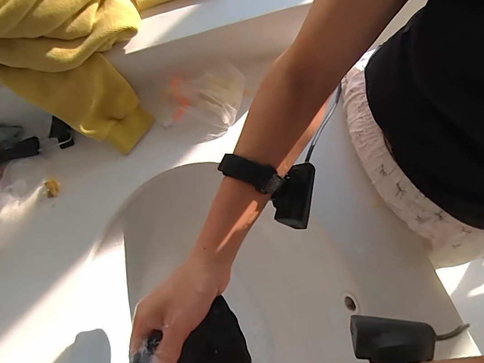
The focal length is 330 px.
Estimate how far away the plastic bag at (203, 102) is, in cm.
49.9
